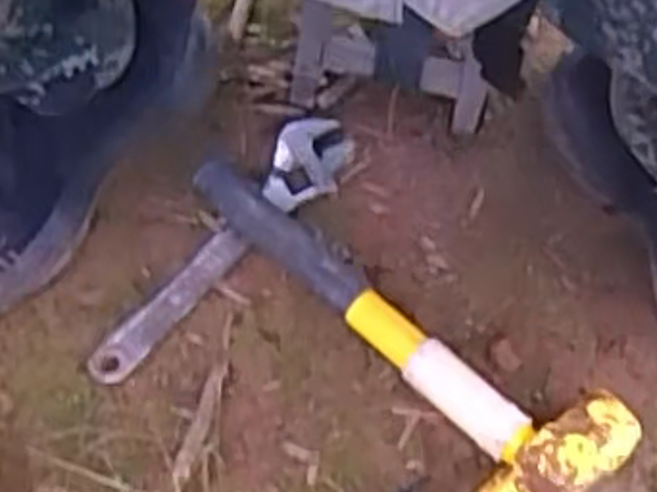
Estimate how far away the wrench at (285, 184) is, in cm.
73.8
